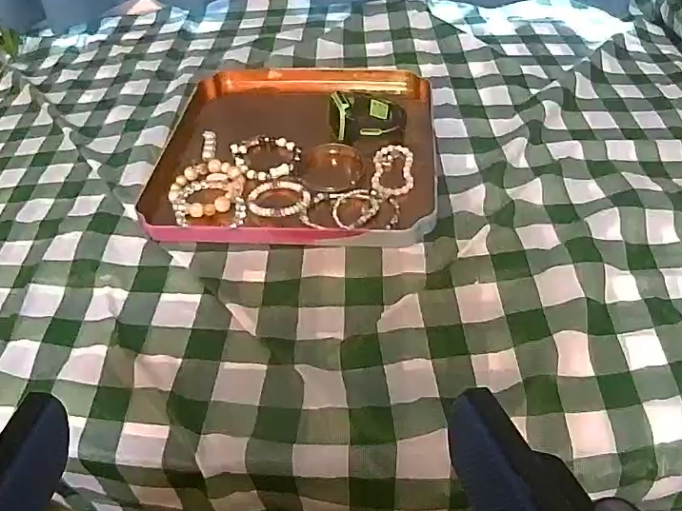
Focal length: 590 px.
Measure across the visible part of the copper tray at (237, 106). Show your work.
Real size: about 25.7 cm
Edges: (161, 155), (436, 158)
Size in pixels = sqrt((436 - 161)^2 + (158 - 155)^2) = 275 px
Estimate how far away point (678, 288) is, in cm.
35.6
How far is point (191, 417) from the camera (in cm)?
35.7
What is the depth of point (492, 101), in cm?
55.9
